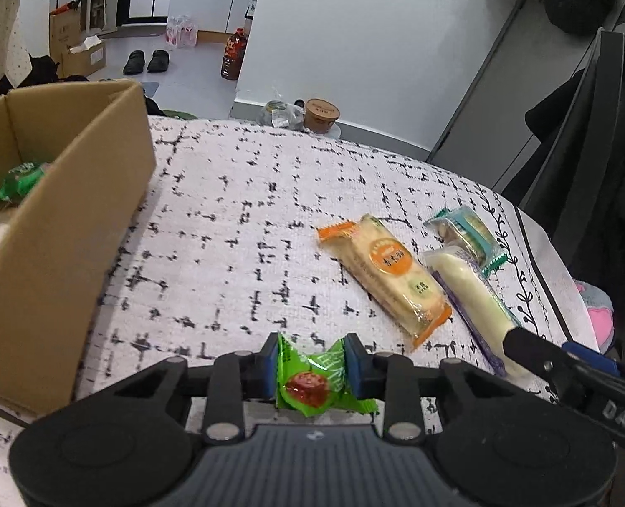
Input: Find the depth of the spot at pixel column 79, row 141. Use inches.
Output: Roughly 4.3 inches
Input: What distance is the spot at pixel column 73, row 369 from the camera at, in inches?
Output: Roughly 4.5 inches
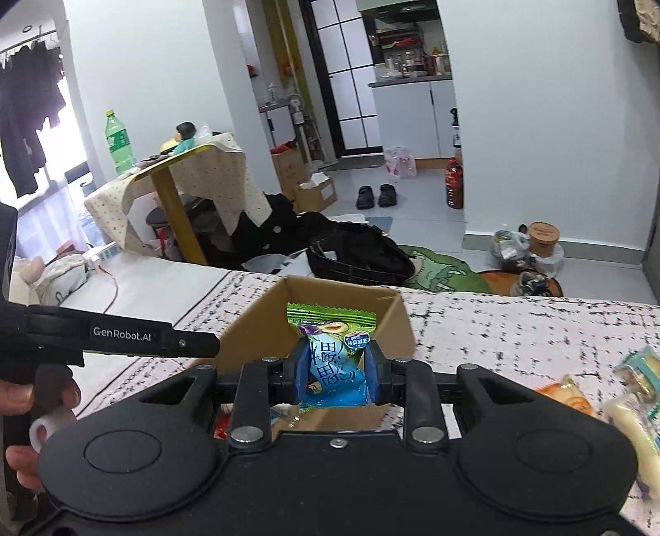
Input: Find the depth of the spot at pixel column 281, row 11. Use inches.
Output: Roughly 91.3 inches
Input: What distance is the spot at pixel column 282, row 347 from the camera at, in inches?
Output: Roughly 14.6 inches
